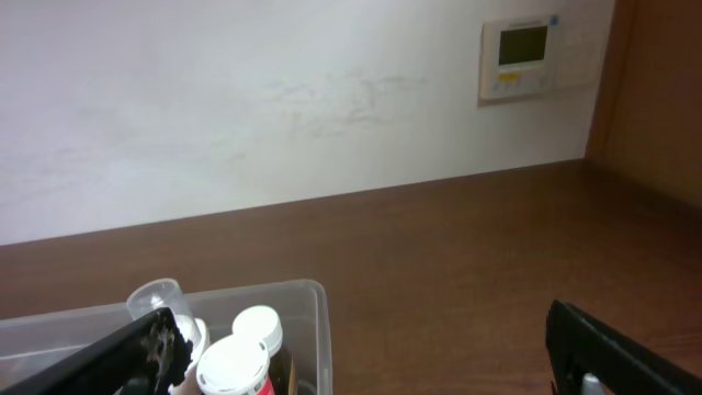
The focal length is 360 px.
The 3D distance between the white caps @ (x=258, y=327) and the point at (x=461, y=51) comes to five hundred thirty-four millimetres.
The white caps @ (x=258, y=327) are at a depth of two hundred sixteen millimetres.
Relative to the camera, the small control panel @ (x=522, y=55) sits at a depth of five hundred eighty-five millimetres.
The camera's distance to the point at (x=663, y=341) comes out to three hundred sixteen millimetres.
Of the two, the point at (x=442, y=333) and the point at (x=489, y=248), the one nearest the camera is the point at (x=442, y=333).
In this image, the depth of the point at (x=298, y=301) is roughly two hundred eighty-three millimetres.
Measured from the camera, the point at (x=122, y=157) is five hundred eighty-one millimetres away.
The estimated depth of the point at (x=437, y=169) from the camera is six hundred sixty-two millimetres.
